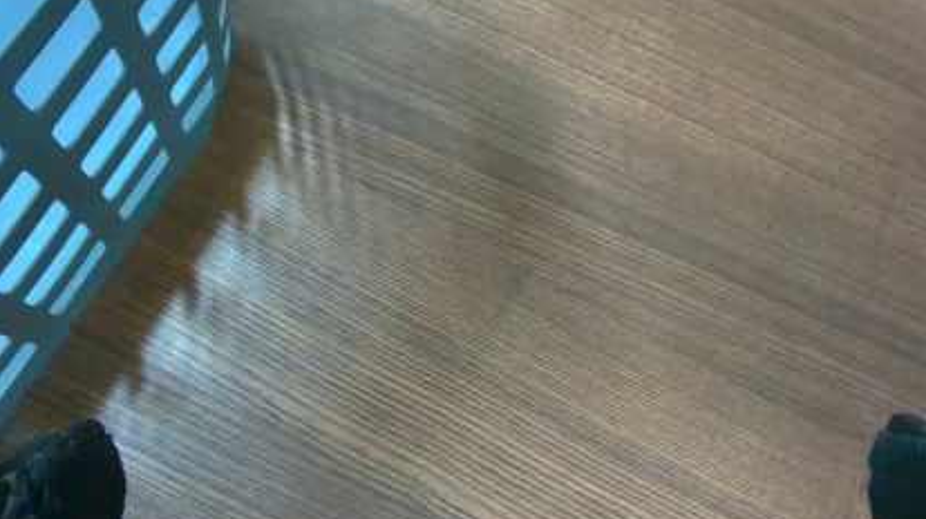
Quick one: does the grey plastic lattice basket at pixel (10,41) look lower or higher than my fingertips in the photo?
In the photo, the grey plastic lattice basket at pixel (10,41) appears higher than the fingertips.

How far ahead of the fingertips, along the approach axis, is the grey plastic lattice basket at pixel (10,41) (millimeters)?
73 millimeters in the pointing direction.

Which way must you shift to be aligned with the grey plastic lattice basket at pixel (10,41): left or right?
Should be left.

